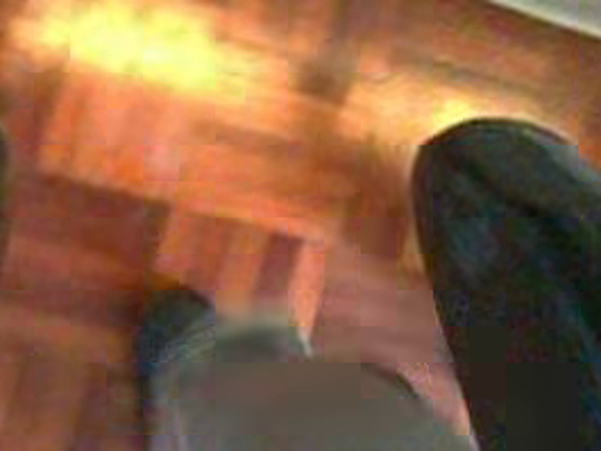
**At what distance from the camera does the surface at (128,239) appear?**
25.7 inches

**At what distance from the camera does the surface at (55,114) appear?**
24.8 inches

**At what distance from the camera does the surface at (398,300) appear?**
27.7 inches

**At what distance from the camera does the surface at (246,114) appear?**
25.9 inches

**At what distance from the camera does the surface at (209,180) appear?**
25.9 inches

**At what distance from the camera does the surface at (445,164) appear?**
3.8 inches

